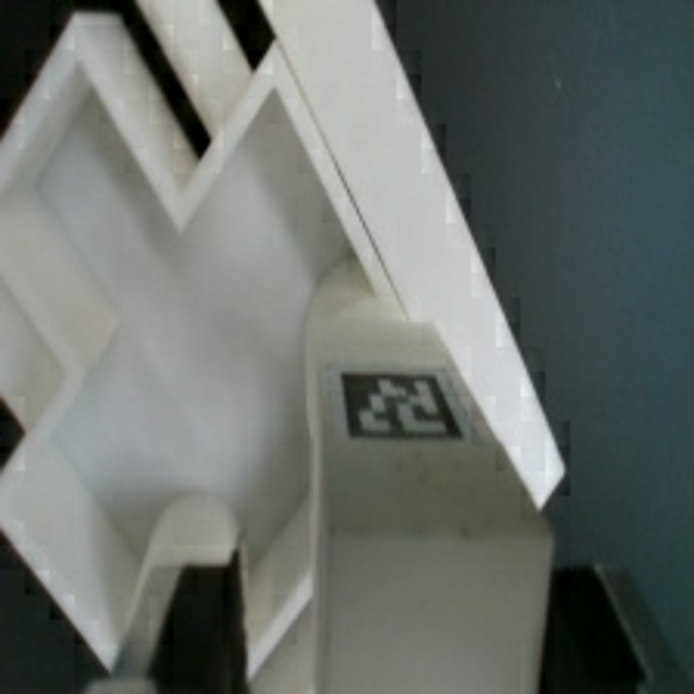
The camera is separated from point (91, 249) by fourteen centimetres.
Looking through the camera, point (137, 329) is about fifteen centimetres away.
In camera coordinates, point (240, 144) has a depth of fourteen centimetres.
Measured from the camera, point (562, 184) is sixteen centimetres away.
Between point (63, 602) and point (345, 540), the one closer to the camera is point (345, 540).
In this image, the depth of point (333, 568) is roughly seven centimetres.
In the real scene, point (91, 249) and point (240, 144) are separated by five centimetres, point to point.
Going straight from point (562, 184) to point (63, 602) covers seventeen centimetres.
